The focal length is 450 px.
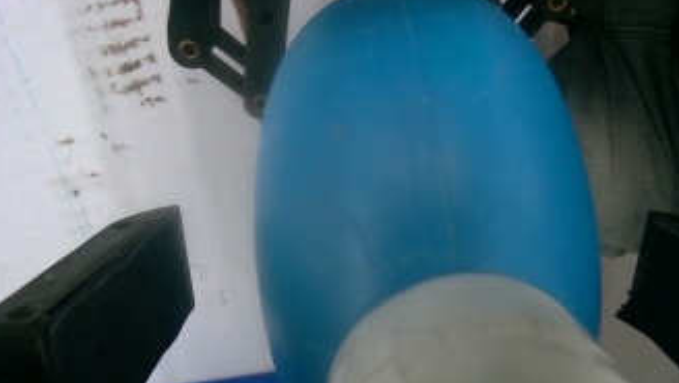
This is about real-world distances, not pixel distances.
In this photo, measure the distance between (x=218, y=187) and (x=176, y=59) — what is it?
17.8 centimetres

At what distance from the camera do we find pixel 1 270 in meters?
0.302

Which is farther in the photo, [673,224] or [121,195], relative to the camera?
[121,195]

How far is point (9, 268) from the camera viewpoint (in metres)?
0.302

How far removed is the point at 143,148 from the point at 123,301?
0.230m

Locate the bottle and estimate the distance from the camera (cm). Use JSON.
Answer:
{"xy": [423, 166], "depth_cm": 7.5}

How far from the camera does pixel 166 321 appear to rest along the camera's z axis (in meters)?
0.087

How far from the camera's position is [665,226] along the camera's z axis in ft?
0.256

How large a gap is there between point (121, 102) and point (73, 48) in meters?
0.038

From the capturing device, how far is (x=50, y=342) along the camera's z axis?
0.190ft

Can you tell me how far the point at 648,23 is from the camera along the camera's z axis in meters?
0.378

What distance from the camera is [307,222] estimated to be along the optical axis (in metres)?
0.078

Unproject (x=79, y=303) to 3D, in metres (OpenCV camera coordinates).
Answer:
(-0.036, 0.016, 0.063)

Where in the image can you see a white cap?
[485, 371]

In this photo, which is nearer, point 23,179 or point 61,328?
point 61,328

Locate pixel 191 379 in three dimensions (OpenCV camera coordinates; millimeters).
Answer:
(-106, 136, 325)

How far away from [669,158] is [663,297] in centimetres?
39.1

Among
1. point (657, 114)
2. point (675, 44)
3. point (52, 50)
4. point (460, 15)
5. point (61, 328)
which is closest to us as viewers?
point (61, 328)

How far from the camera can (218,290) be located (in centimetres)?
30.7
